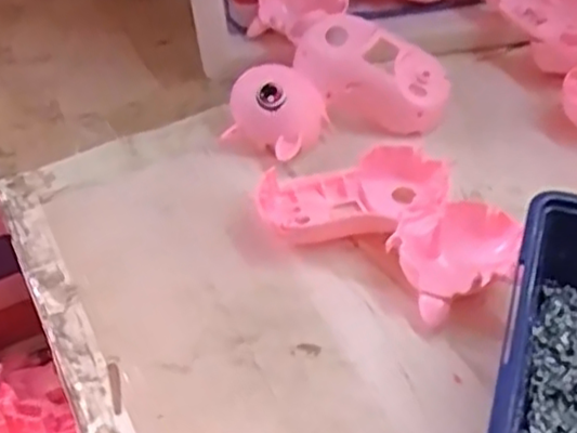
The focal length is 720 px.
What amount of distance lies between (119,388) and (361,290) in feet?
0.47

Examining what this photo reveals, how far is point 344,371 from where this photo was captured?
1.262 ft

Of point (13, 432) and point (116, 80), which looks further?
point (13, 432)

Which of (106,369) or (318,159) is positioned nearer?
(106,369)

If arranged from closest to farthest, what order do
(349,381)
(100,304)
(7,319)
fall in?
(349,381)
(100,304)
(7,319)

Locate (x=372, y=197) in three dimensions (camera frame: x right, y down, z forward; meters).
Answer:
(0.054, -0.012, 0.464)

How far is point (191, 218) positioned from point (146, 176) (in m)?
0.05

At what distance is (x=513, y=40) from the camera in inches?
22.18

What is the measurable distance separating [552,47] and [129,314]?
34.7 cm

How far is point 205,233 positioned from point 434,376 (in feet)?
0.56

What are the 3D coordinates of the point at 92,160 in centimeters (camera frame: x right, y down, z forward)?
(-13.9, -3.9, 51.0)

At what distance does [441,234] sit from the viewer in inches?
16.64

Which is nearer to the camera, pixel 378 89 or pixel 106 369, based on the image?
pixel 106 369

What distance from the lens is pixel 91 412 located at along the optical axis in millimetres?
372

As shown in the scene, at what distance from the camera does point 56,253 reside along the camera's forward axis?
45.2 centimetres

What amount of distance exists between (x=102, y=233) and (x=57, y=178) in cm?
6.8

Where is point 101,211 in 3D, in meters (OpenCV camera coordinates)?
(-0.124, -0.003, 0.479)

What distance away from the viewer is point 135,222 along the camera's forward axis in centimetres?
47.1

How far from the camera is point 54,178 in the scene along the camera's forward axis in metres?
0.51

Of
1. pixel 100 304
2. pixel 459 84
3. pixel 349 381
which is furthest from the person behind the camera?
pixel 459 84

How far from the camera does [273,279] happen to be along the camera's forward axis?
16.82 inches

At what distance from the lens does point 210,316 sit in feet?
1.36

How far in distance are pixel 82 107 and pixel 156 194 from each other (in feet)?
0.38
